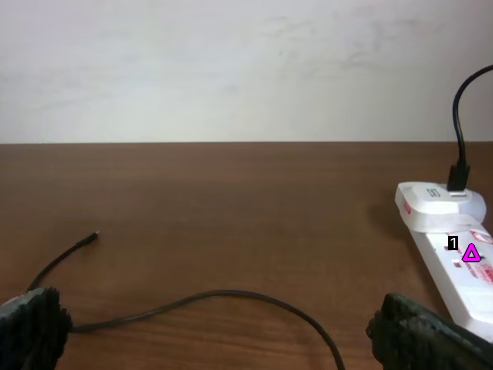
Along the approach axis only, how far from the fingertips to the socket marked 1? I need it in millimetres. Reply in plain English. 183 mm along the approach axis.
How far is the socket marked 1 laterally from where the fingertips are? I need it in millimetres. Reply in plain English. For the socket marked 1: 231 mm to the right.
